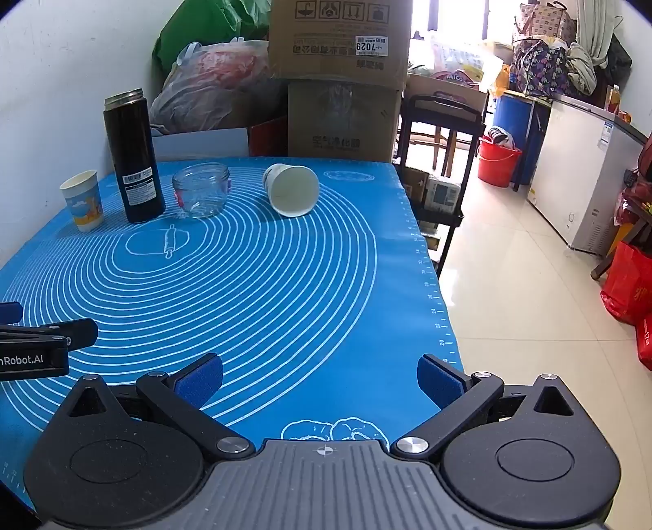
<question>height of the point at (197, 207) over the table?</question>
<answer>1.8 cm</answer>
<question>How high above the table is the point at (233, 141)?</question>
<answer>4.0 cm</answer>
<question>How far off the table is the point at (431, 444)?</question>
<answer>13.0 cm</answer>
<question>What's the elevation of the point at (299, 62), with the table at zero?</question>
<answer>20.9 cm</answer>
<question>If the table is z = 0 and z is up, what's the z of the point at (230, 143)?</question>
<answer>3.4 cm</answer>
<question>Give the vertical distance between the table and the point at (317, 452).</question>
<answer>13.2 cm</answer>
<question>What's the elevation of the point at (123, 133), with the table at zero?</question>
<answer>13.9 cm</answer>
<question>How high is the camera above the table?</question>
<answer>19.3 cm</answer>
